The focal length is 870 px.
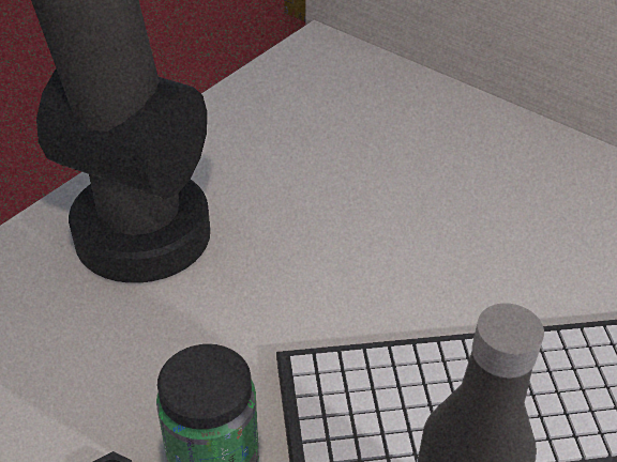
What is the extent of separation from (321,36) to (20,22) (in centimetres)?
198.1

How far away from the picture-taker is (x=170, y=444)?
54.2 centimetres

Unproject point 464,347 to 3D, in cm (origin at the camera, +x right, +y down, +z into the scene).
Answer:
(11.8, 8.8, 65.5)

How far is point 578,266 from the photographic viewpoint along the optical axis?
738 mm

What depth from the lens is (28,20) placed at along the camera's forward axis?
8.956 ft

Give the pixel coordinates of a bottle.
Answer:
(475, 456)

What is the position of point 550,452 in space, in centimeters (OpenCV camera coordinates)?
(16.5, 15.2, 58.5)

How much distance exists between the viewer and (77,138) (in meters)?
0.643

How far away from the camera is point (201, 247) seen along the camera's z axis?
733mm

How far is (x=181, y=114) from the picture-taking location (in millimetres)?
653

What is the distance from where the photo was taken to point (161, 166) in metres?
0.647

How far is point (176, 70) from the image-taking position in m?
2.552

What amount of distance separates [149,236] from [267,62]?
1.061ft

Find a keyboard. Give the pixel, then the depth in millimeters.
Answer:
[573,403], 615 millimeters

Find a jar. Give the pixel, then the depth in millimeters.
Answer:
[209, 417], 513 millimeters
